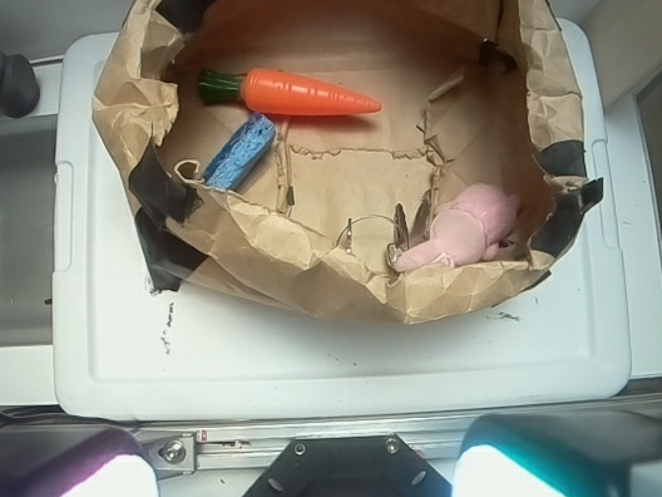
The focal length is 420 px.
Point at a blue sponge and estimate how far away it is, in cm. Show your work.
Position in the image: (241, 152)
Endpoints: (227, 143), (254, 166)
Apparent size = √((254 − 227)² + (166 − 143)²) = 35 px
True size ≈ 2.3 cm
Depth = focal length × true size ÷ apparent size = 420 × 2.3 ÷ 35 = 27.6 cm
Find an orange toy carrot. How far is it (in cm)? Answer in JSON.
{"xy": [306, 93], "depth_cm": 27.6}
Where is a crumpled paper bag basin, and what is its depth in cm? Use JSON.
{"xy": [286, 264], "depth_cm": 18.0}
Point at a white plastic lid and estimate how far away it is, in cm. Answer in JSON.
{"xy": [350, 363], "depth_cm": 27.9}
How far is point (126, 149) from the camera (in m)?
0.188
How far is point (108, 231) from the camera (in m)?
0.292
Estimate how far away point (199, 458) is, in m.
0.284
